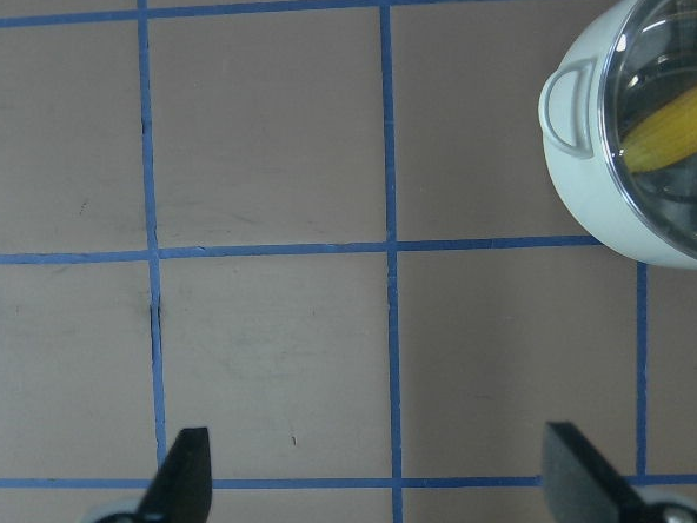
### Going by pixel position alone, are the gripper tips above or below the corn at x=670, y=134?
below

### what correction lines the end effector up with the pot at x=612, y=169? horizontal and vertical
19.1 cm right, 8.5 cm up

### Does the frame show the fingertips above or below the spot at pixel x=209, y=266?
below

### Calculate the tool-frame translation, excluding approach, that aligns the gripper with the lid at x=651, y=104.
26.9 cm right, 14.4 cm up

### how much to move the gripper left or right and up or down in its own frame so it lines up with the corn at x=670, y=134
26.2 cm right, 11.4 cm up

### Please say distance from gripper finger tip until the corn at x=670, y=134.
approximately 40.6 cm

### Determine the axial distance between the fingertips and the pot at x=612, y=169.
approximately 23.9 cm

